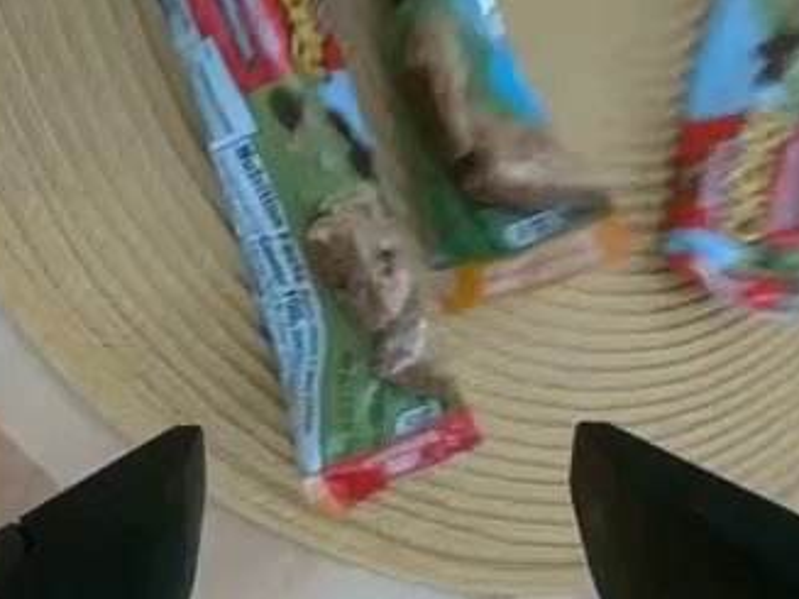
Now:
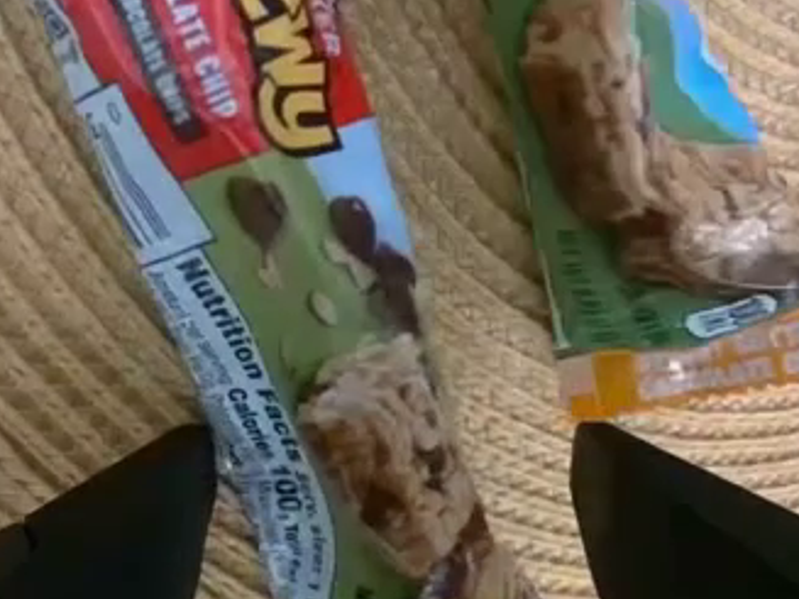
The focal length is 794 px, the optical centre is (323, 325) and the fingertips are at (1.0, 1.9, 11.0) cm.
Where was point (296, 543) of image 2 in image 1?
[300, 340]
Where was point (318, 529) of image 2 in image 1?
[314, 326]
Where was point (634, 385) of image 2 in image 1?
[481, 287]
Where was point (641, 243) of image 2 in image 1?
[471, 176]
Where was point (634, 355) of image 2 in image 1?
[480, 266]
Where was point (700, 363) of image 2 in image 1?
[520, 269]
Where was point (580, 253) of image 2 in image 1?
[440, 186]
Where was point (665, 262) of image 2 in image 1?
[485, 187]
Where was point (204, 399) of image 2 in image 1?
[243, 247]
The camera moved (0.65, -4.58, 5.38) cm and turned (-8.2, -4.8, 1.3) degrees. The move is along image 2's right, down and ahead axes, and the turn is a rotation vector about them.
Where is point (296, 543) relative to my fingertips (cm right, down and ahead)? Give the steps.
Match in image 1: (300, 340)
Lens distortion: small
With the camera's turn undone = (300, 340) rotated by (8.2, 4.8, -1.3) degrees = (366, 226)
Shift in y = 226 - 543 = -317 px
Pixels from centre = 226 - 325 = -99 px
Depth = (focal length * move down - pixels from centre * move ahead) / shift = (794 * (-4.58) - (-99) * 5.38) / (-317) = (-3636.52 - (-532.62)) / (-317) = -3103.9 / (-317) = 9.8 cm
Right of the camera = (x - centre x) * depth / focal length = (296 - 323) * 9.8 / 794 = -0.3 cm
Down from the camera = (y - centre y) * depth / focal length = (543 - 325) * 9.8 / 794 = 2.7 cm
Offset = (right, down, depth) - fingertips = (-0.3, 2.7, 9.8) - (1.0, 1.9, 11.0) = (-1.3, 0.8, -1.2) cm
Between the fingers? yes
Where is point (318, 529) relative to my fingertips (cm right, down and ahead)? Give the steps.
Match in image 1: (314, 326)
Lens distortion: small
With the camera's turn undone = (314, 326) rotated by (8.2, 4.8, -1.3) degrees = (380, 211)
Shift in y = 211 - 529 = -318 px
Pixels from centre = 211 - 325 = -114 px
Depth = (focal length * move down - pixels from centre * move ahead) / shift = (794 * (-4.58) - (-114) * 5.38) / (-318) = (-3636.52 - (-613.32)) / (-318) = -3023.2 / (-318) = 9.5 cm
Right of the camera = (x - centre x) * depth / focal length = (318 - 323) * 9.5 / 794 = -0.1 cm
Down from the camera = (y - centre y) * depth / focal length = (529 - 325) * 9.5 / 794 = 2.4 cm
Offset = (right, down, depth) - fingertips = (-0.1, 2.4, 9.5) - (1.0, 1.9, 11.0) = (-1.1, 0.5, -1.5) cm
Between the fingers? yes
